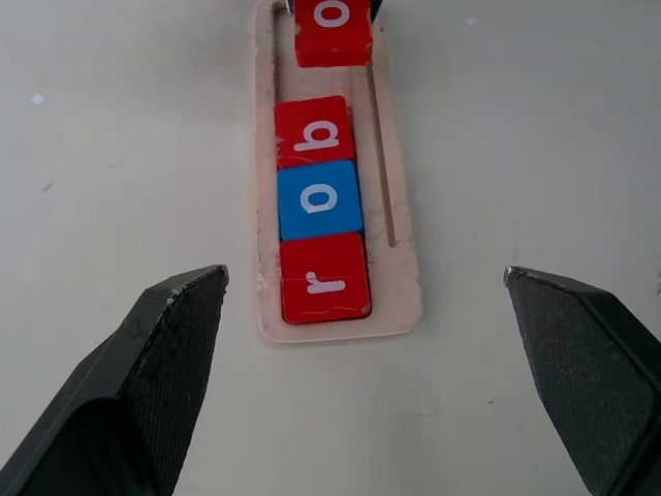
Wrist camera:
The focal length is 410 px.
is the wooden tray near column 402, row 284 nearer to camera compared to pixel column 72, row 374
No
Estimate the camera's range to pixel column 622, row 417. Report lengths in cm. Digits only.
6.2
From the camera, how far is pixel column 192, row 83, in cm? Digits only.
19.0
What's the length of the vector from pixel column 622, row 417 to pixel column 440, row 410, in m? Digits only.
0.083
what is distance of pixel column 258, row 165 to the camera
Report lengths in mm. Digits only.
169
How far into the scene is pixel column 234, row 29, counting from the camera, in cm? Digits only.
19.8
